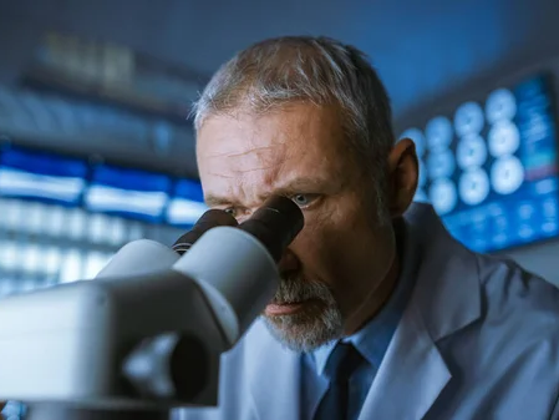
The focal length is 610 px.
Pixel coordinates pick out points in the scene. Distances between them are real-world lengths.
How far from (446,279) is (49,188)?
313 cm

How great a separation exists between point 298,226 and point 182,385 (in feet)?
1.03

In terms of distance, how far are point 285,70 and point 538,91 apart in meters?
2.63

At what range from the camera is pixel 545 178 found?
315 cm

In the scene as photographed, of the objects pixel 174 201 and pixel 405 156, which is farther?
pixel 174 201

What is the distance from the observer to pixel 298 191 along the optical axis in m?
0.98

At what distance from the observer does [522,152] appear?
3265mm

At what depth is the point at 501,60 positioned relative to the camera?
11.2 feet

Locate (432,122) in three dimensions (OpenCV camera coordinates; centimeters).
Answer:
(97, -55, 389)

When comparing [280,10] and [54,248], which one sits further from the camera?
[54,248]

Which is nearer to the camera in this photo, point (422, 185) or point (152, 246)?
point (152, 246)

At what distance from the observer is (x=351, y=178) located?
3.47ft

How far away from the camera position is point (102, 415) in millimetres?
410

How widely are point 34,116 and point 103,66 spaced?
744 millimetres

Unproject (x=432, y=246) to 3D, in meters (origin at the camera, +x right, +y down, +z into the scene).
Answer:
(0.34, 0.08, 1.36)

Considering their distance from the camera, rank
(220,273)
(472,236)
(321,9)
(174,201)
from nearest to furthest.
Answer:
(220,273) < (321,9) < (472,236) < (174,201)

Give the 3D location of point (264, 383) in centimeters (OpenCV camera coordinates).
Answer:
(-3, 37, 131)

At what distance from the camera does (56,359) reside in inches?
15.6

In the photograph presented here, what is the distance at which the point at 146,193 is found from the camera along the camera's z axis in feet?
13.7

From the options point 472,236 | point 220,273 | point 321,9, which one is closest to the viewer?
point 220,273

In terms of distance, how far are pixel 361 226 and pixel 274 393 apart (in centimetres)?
44

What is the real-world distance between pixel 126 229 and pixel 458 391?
3277mm

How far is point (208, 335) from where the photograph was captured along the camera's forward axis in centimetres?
46
